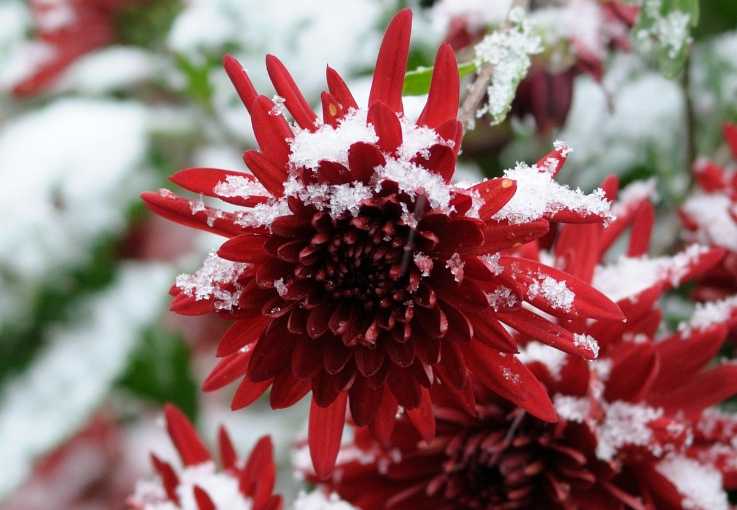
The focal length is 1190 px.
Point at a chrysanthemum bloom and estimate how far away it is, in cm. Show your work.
Position in the image: (376, 257)
Edge pixels: (144, 194), (619, 316)
Size in the image = √((619 − 144)² + (316 − 194)²) = 490 px
True size ≈ 7.1 cm
Distance from the camera = focal length × true size / size in the image = 1190 × 7.1 / 490 = 17.2 cm
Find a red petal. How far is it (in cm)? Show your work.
Position in the image: (392, 62)
Edge pixels: (384, 102), (403, 10)
Size in the image = √((403 − 384)² + (102 − 10)²) = 94 px
True size ≈ 1.4 cm
Distance from the camera = focal length × true size / size in the image = 1190 × 1.4 / 94 = 17.7 cm
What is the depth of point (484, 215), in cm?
16.8
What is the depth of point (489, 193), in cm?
16.8
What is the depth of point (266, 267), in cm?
17.2
